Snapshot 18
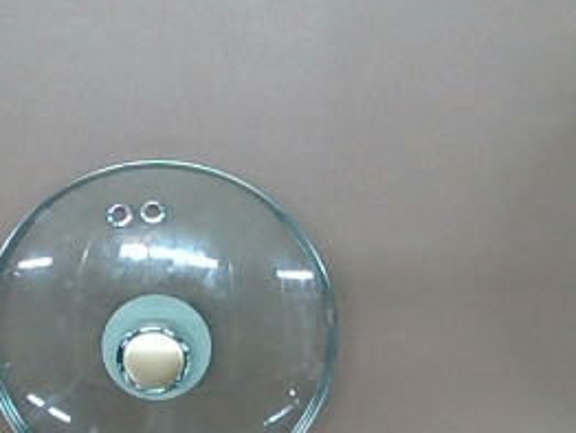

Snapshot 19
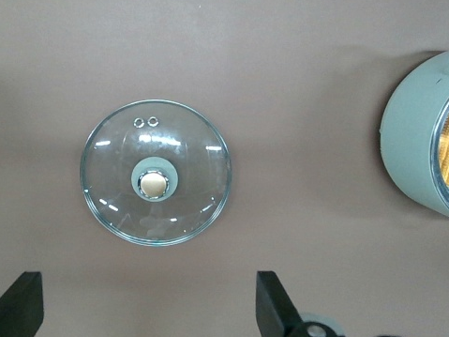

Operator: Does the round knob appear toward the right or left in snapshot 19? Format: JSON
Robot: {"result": "left"}
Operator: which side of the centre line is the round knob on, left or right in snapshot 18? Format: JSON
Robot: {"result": "left"}
